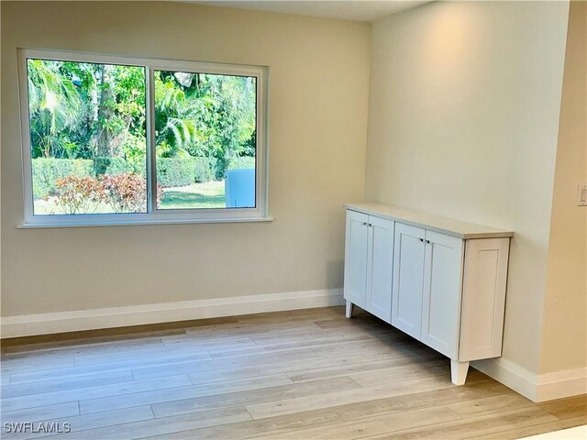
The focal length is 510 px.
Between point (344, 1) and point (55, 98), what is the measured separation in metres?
2.22

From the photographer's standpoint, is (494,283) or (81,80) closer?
(494,283)

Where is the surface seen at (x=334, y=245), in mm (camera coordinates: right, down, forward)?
(366, 226, 4582)

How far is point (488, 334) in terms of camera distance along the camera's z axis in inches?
119

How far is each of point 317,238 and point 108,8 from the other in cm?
243

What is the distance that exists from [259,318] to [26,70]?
2526mm

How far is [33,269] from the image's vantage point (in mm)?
3703

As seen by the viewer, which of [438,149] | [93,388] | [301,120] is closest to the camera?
[93,388]

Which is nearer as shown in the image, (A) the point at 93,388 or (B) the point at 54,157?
(A) the point at 93,388

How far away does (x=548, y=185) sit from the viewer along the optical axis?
2758 mm

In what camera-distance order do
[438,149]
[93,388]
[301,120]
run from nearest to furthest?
[93,388], [438,149], [301,120]

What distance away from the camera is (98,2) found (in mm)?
3627

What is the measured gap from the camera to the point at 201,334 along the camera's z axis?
3.83 meters

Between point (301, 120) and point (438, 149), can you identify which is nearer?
point (438, 149)

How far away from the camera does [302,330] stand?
3941 mm

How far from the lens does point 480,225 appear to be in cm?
317

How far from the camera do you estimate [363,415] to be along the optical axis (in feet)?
8.83

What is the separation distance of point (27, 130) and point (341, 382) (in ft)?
9.03

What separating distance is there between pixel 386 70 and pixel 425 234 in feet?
5.48

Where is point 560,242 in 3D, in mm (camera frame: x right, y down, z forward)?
(1456, 122, 2787)

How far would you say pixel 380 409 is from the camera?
2.76m

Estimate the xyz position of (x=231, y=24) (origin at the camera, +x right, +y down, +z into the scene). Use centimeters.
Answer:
(-48, -153, 400)

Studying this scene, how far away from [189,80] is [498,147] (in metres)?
2.35
